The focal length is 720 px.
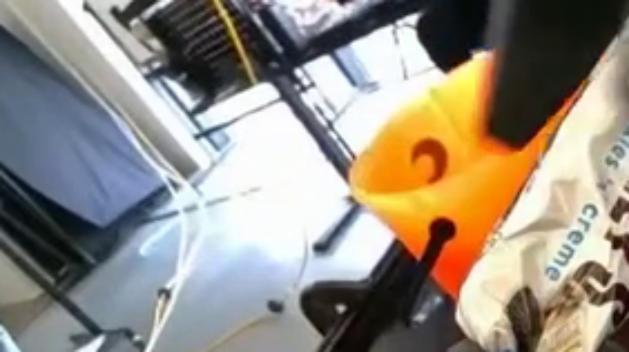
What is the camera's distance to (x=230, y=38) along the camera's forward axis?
7.917 ft

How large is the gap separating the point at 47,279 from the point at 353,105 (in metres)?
1.893

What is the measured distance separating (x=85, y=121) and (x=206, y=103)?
238.8cm

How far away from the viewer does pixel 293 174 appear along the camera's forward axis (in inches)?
162.68

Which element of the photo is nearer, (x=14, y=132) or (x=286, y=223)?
(x=286, y=223)

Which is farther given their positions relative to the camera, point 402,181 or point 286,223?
point 286,223

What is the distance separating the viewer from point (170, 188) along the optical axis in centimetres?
489.4

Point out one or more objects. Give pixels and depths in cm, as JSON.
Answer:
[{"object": "blue-and-white candy bar", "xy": [621, 230], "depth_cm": 9.9}]

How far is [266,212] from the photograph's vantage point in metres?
3.937

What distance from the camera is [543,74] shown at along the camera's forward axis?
6.40 inches

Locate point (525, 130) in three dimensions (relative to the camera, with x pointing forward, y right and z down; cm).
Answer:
(16.3, 4.8, -1.1)

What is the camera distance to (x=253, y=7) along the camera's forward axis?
7.821 ft

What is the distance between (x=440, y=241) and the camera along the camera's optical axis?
1.362 feet

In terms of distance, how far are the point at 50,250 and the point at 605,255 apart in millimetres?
4732

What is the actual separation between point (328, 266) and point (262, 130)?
187.6cm

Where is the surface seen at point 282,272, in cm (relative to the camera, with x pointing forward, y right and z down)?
(318.1, -13.2, 42.3)

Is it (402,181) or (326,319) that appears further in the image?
(326,319)

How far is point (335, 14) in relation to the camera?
236.4 cm
